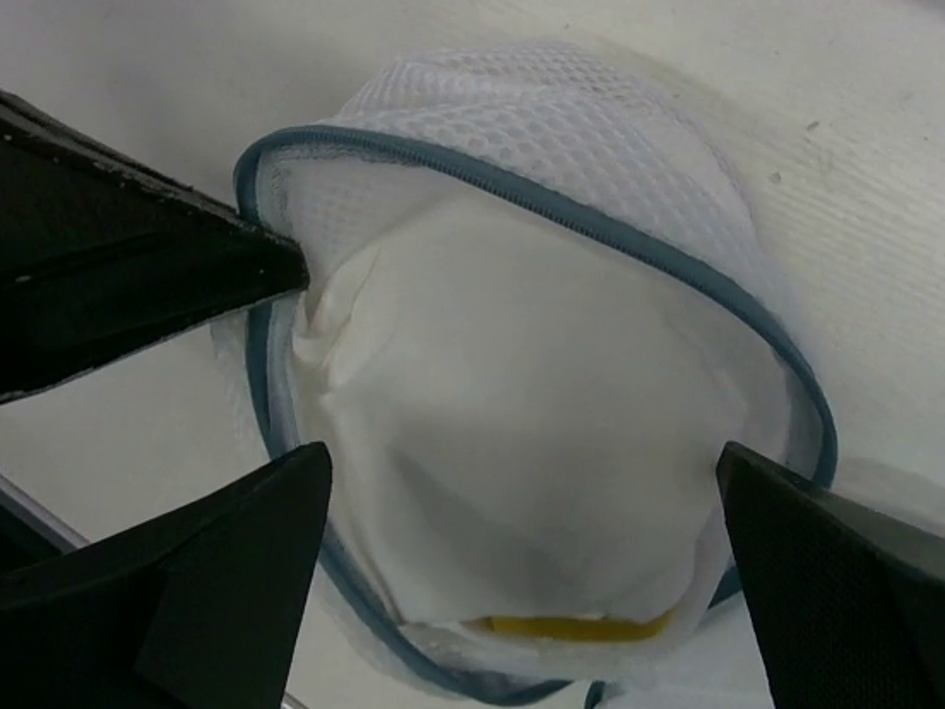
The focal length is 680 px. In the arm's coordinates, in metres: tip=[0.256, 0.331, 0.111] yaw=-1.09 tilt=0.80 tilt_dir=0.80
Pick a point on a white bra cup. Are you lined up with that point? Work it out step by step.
White bra cup: at (529, 434)
Spot straight below the gripper: (541, 423)
Gap right in the image ≈ -0.003 m
Gap up in the image ≈ -0.003 m
Image right, in the arm's axes = (cos(yaw), sin(yaw)) = (cos(-1.09), sin(-1.09)) = (0.462, -0.887)
Image up, in the arm's axes = (-sin(yaw), cos(yaw)) = (0.887, 0.462)
Move = gap right × image right + gap up × image up = -0.003 × (0.462, -0.887) + (-0.003) × (0.887, 0.462) = (-0.004, 0.001) m
New position = tip + move = (0.256, 0.331) + (-0.004, 0.001) = (0.252, 0.332) m
Length of the move = √((-0.004)² + 0.001²) = 0.004 m
Lined up (within 0.02 m)? 0.004 < 0.02, so yes
